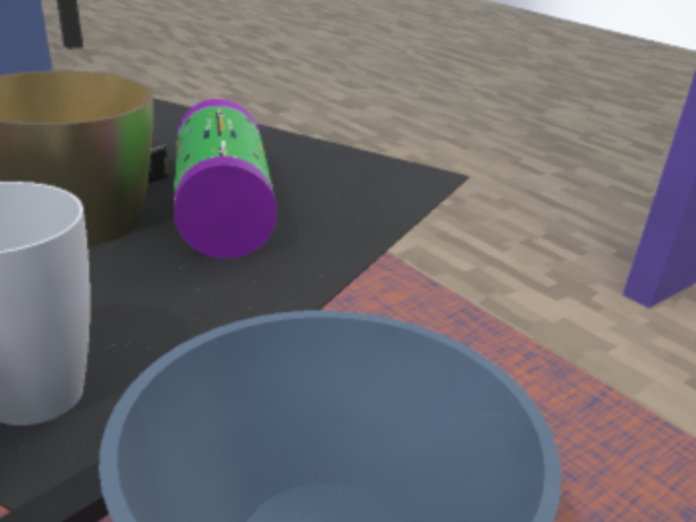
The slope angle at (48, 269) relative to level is 88°.
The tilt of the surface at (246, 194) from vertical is 0°.
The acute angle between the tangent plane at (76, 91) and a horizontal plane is 84°.
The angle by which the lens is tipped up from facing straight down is 62°.
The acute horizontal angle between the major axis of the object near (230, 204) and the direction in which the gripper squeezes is 79°.
